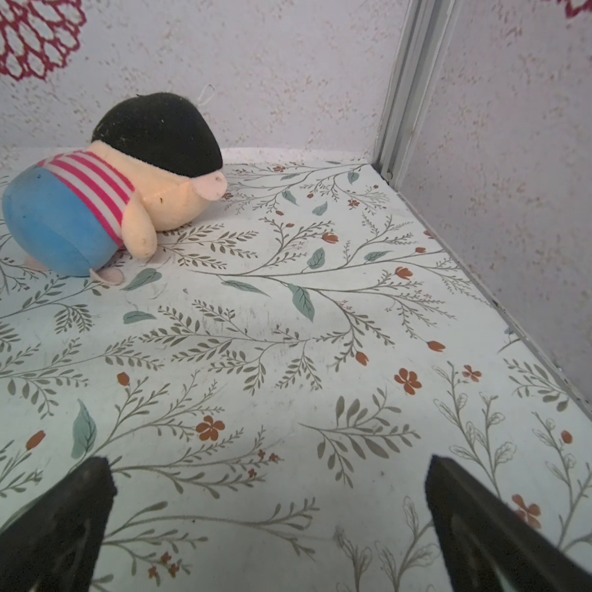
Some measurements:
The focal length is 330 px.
Q: The striped plush doll at (94, 200) right of the gripper? Write 1 for yes and 0 for no.
A: 0
Q: Would a 4.8 inches advance of the TCP along its approach vector fall short of the striped plush doll at (94, 200)? Write 1 for yes and 0 for no.
A: 1
